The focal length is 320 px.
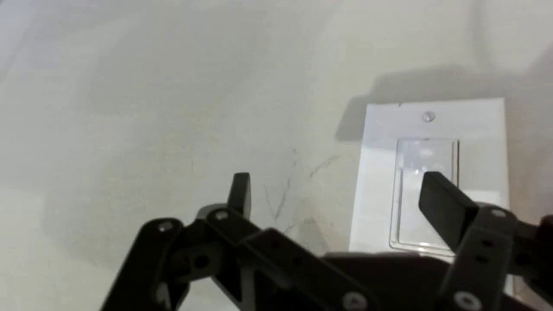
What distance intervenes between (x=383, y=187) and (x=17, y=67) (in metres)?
0.59

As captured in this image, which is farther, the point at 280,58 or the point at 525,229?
the point at 280,58

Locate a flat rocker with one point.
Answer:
(417, 207)

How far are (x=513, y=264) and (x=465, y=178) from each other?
0.241 feet

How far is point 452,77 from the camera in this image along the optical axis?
20.4 centimetres

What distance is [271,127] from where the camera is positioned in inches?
9.91

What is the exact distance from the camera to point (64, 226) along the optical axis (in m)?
0.32

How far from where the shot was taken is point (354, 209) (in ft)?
0.65

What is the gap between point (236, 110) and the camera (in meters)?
0.28

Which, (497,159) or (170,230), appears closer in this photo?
(170,230)

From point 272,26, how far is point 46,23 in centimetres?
45.3

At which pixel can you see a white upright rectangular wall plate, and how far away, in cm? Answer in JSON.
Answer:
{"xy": [377, 185], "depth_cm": 19.6}

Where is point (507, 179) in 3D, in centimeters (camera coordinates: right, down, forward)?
(12.4, 1.2, 17.1)

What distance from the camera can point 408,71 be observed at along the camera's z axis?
21.8 centimetres

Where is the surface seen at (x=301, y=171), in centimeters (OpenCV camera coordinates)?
(1.7, 1.1, 22.7)

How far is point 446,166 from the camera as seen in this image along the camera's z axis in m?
0.18

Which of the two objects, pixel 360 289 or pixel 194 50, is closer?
pixel 360 289

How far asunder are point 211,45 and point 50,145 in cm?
23.8

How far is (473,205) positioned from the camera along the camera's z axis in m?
0.13
